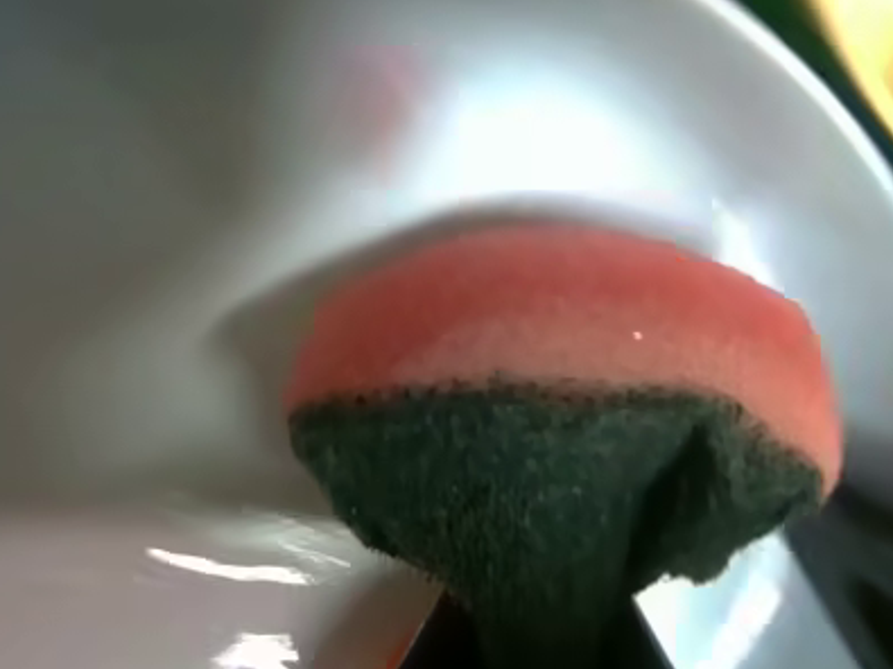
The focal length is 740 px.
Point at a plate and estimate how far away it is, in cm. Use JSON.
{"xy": [157, 107], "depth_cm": 6.9}
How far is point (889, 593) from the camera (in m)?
0.106
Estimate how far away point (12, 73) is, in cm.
6.4
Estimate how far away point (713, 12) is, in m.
0.077
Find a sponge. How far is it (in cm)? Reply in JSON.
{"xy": [559, 441], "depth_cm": 6.5}
